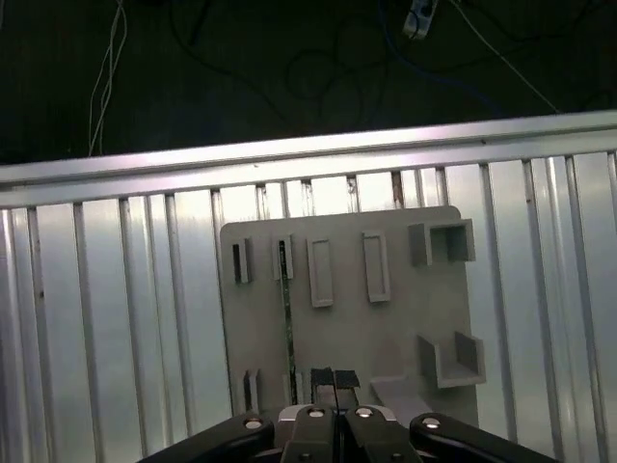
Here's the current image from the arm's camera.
<question>What's the depth of the spot at (36,84) in this frame?
(1) 93.3in (2) 65.2in (3) 133.5in (4) 45.5in</question>
<answer>4</answer>
<question>From the camera, how far is the spot at (217,369)?
(1) 12.8in (2) 8.6in (3) 3.9in (4) 5.8in</question>
<answer>1</answer>
<question>Would you say the spot at (131,28) sits under 20in away from the camera?
(1) No (2) Yes</question>
<answer>1</answer>
<question>Identify the one closer to the camera: the spot at (292,170) or the spot at (496,108).
(1) the spot at (496,108) (2) the spot at (292,170)</question>
<answer>2</answer>
<question>I'm wondering how far the spot at (514,332) is from the spot at (131,28).
(1) 52.0in (2) 28.3in (3) 8.4in (4) 15.4in</question>
<answer>1</answer>
